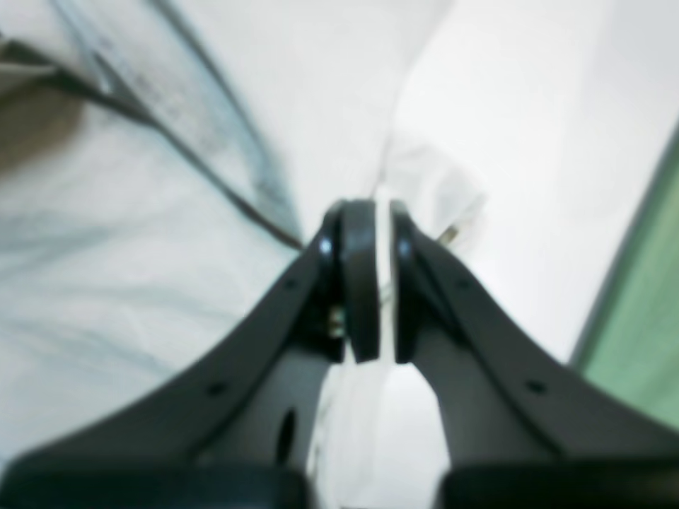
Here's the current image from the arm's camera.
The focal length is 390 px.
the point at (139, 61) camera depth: 170 mm
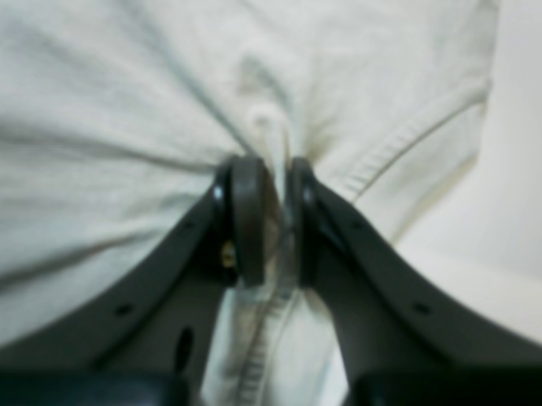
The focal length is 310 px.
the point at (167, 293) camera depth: 62 mm
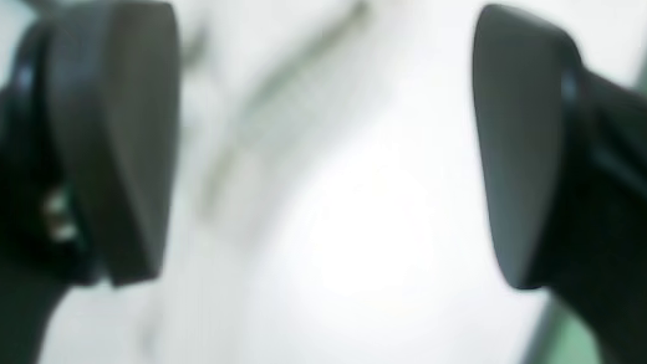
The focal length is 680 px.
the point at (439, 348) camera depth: 280 mm
